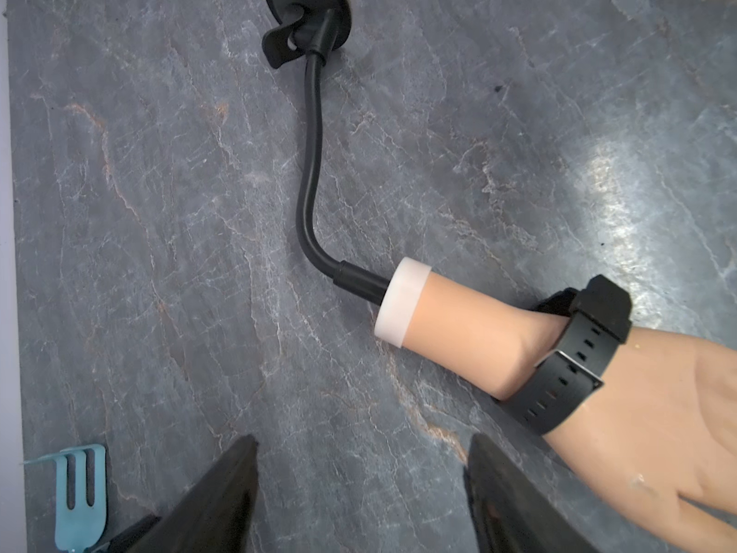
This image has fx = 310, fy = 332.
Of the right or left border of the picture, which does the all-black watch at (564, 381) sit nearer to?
right
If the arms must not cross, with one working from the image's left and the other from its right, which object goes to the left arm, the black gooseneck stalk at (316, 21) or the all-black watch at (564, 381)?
the black gooseneck stalk
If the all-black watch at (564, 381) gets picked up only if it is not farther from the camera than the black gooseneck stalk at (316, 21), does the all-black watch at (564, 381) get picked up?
yes
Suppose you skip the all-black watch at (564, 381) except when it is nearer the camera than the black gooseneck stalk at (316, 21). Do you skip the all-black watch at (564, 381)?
no
